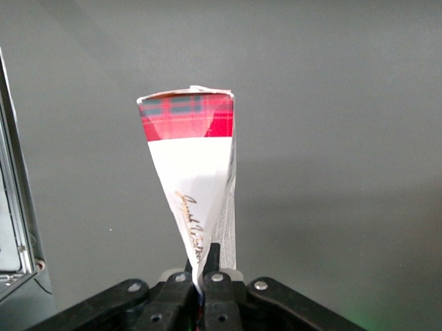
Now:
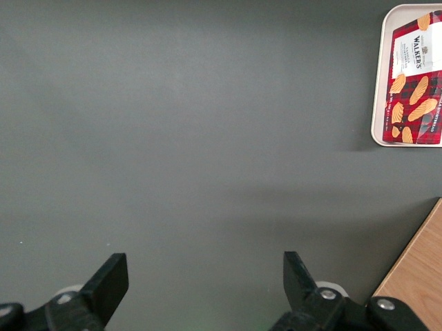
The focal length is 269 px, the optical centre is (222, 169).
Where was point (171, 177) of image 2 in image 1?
[260, 147]
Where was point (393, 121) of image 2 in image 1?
out of view
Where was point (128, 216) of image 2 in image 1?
hidden
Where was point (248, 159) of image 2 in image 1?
[337, 122]
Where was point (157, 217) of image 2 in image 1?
[247, 189]
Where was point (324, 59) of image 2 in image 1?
[410, 12]
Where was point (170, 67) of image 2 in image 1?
[254, 36]
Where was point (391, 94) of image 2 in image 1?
out of view
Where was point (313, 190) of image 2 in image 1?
[403, 147]
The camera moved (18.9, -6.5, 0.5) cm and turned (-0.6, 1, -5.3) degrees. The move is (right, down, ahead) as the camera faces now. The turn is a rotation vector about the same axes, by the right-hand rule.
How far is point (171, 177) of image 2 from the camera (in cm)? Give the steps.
Match in image 1: (260, 147)
Lens distortion: small
With the camera's turn undone = (260, 147) rotated by (0.6, -1, 5.3) degrees = (257, 148)
Disparity in x = 257 - 171 = 86 px
Pixels from centre = 257 - 222 = 35 px
Depth = (focal length × move right - pixels from centre × move ahead) / disparity = (269 × 18.9 - 35 × 0.5) / 86 = (5084.1 - 17.5) / 86 = 5066.6 / 86 = 58.9 cm
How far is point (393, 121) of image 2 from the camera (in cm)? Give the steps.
Match in image 1: out of view, so can't triangulate
Depth ≈ 51.3 cm
